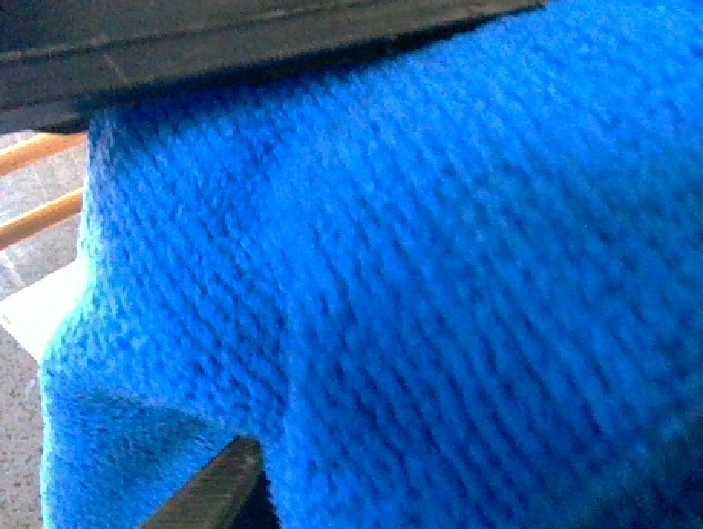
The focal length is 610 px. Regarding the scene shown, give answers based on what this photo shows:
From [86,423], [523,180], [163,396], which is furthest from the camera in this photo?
[86,423]

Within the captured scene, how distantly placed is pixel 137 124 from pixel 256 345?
0.03 m

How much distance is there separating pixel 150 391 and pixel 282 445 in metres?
0.02

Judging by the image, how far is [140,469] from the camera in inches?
4.10

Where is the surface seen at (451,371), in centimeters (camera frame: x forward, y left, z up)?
(5.6, -0.9, -1.0)

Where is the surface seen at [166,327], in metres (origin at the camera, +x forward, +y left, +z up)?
(0.075, 0.022, -0.008)

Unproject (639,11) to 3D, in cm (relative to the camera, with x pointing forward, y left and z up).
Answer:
(6.0, -2.9, 2.6)

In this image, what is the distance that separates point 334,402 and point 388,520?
1.3 centimetres

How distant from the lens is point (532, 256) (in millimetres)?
55

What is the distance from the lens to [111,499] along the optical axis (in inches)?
4.22

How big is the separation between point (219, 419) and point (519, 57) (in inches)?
2.04

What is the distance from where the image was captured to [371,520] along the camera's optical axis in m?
0.06

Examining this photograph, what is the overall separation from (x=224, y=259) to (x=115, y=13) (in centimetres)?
2.7

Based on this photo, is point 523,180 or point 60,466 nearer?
point 523,180

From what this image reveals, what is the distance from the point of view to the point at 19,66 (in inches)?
2.51

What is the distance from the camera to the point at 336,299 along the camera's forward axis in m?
0.06

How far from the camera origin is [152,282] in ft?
0.25

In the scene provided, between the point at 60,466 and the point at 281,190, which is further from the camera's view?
the point at 60,466

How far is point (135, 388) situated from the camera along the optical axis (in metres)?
0.08

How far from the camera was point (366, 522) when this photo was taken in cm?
6.0

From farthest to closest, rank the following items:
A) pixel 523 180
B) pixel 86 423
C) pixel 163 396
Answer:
pixel 86 423 → pixel 163 396 → pixel 523 180

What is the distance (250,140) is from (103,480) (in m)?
0.07
